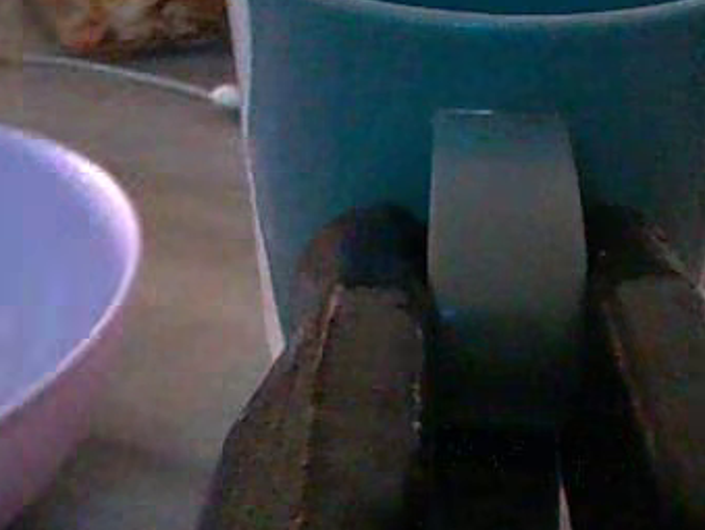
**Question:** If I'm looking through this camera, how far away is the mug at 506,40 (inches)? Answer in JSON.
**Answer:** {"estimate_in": 3.3}

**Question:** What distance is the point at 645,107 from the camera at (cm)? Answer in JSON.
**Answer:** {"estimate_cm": 9.0}

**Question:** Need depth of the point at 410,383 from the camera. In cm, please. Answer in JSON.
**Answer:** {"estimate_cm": 6.4}

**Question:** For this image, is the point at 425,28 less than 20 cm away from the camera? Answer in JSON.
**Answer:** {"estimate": true}

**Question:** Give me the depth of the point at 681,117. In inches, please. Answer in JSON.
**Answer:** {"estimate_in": 3.7}

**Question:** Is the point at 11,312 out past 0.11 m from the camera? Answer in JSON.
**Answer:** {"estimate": true}

